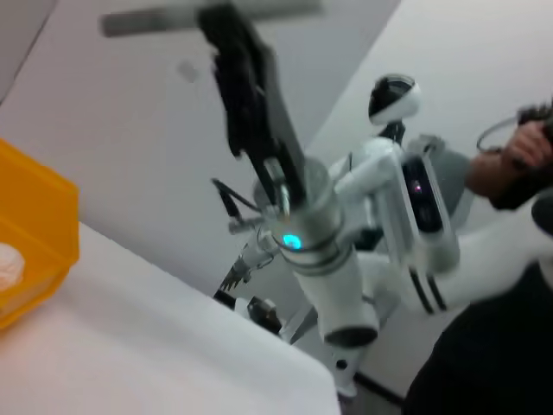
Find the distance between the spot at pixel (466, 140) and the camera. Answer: 248 centimetres
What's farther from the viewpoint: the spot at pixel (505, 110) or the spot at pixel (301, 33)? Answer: the spot at pixel (505, 110)
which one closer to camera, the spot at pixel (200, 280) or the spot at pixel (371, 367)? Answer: the spot at pixel (200, 280)
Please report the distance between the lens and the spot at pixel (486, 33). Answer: 241 centimetres
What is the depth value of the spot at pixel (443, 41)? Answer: 240 centimetres
